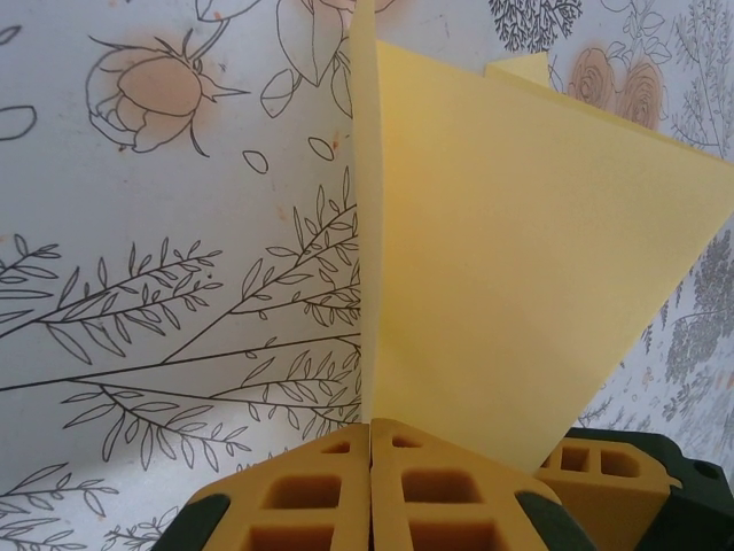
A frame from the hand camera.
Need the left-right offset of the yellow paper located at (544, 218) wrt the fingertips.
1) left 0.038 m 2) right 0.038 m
2

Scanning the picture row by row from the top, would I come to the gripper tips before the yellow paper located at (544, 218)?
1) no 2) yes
1

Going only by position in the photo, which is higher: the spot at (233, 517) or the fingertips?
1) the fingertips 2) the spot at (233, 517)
1

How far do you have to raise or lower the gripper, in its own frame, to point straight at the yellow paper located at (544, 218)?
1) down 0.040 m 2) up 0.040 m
2

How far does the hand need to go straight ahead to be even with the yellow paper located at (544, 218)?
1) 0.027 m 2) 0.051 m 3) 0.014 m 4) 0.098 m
1

